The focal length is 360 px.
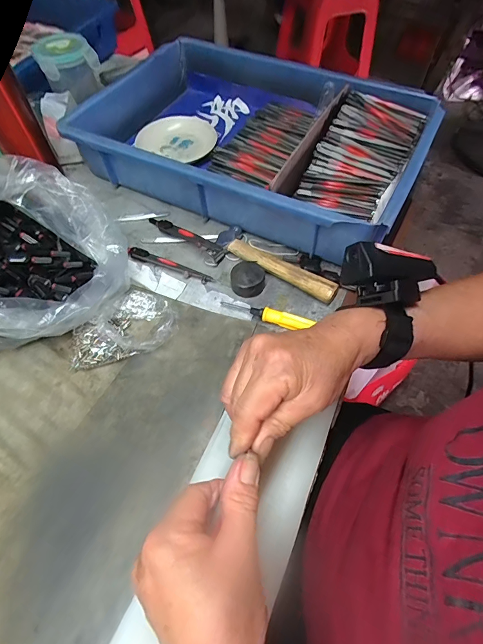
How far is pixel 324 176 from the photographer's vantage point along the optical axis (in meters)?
0.49

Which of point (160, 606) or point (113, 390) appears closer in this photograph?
point (160, 606)

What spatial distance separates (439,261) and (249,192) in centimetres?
112.9

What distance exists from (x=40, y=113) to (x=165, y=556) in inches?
22.55

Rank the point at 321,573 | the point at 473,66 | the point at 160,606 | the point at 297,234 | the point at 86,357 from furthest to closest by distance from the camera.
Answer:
the point at 473,66 > the point at 297,234 > the point at 86,357 > the point at 321,573 > the point at 160,606

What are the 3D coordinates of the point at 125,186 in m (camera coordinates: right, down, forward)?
(-0.165, -0.192, 0.515)

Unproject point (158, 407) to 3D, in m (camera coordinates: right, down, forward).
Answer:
(-0.078, 0.082, 0.344)

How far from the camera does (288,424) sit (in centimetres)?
23.7

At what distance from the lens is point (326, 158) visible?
1.612ft

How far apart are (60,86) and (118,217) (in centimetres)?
24.3

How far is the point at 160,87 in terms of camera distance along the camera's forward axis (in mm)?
618

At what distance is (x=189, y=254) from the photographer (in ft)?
1.48

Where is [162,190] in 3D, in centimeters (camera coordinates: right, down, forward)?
(-10.5, -17.6, 48.4)

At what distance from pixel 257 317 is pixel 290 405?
172 millimetres

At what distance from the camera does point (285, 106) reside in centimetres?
58.4

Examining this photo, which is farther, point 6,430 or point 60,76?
point 60,76

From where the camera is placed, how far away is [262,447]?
0.775 ft

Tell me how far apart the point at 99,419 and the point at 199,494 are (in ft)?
0.53

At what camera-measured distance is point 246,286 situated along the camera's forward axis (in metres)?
0.40

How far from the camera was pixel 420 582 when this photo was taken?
199mm

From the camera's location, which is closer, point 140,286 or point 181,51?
point 140,286

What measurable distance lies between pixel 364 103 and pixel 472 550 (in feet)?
1.72

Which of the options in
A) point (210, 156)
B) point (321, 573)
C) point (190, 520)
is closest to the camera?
point (190, 520)
